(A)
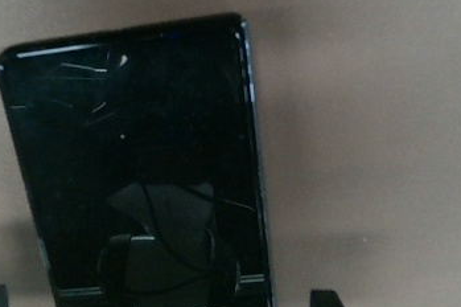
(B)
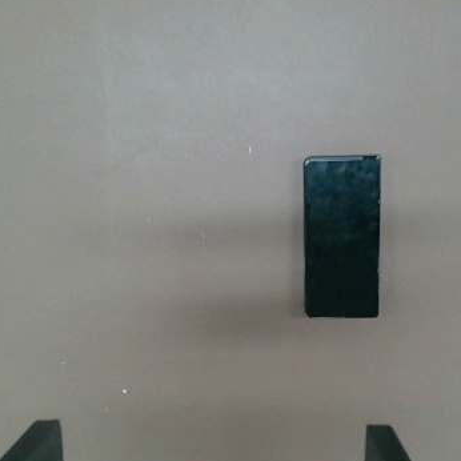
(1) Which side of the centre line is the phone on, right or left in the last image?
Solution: right
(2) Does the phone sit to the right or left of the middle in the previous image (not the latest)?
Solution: left
